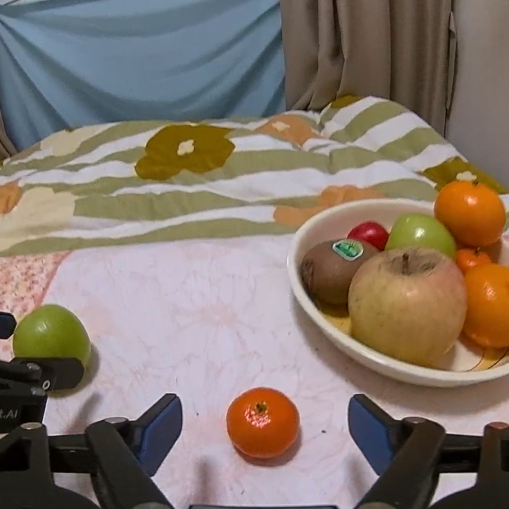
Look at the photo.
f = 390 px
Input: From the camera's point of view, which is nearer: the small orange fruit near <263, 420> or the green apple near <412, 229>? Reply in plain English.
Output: The small orange fruit is closer to the camera.
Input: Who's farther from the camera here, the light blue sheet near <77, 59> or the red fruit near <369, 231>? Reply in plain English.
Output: The light blue sheet is further.
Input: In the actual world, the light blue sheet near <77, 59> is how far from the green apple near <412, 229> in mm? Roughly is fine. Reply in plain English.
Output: It's about 1474mm.
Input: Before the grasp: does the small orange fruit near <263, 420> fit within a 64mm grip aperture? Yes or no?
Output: Yes
